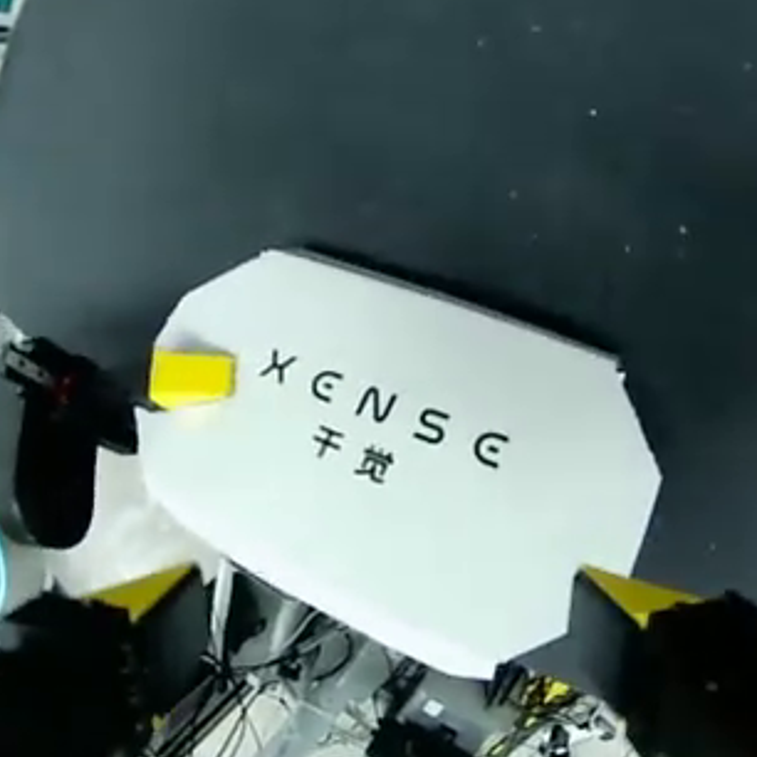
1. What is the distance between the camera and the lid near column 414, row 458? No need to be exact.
23 cm
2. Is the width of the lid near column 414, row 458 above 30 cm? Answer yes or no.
no
